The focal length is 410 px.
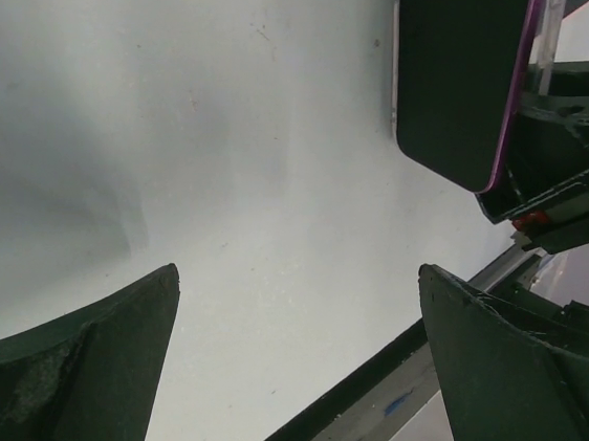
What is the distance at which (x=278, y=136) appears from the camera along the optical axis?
18.5cm

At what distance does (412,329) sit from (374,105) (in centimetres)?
24.3

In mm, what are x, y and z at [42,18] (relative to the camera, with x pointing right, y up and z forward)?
(-69, 55, 113)

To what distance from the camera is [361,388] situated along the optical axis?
35.6 centimetres

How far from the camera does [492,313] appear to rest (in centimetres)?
9.4

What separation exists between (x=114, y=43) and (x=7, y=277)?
8.2 cm

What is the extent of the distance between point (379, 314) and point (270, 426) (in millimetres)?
117

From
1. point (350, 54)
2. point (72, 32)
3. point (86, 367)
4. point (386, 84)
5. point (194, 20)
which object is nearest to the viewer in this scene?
point (86, 367)

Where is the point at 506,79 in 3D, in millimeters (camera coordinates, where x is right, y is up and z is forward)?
(88, 59, 167)

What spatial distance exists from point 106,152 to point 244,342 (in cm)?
13.0

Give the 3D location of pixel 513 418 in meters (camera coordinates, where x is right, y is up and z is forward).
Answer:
(0.044, -0.040, 0.081)

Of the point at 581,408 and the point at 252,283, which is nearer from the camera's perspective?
the point at 581,408

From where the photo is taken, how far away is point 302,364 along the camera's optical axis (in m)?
0.274

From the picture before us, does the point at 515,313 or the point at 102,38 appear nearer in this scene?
the point at 515,313

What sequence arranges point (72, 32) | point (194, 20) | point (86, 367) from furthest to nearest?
1. point (194, 20)
2. point (72, 32)
3. point (86, 367)

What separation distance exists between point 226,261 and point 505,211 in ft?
0.463

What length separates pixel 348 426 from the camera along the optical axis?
14.19 inches

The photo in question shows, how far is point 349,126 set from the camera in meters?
0.213

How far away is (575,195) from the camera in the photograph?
0.171 metres

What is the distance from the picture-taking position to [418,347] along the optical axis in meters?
0.407

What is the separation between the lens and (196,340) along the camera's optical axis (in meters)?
0.200

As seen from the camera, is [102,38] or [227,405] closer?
[102,38]
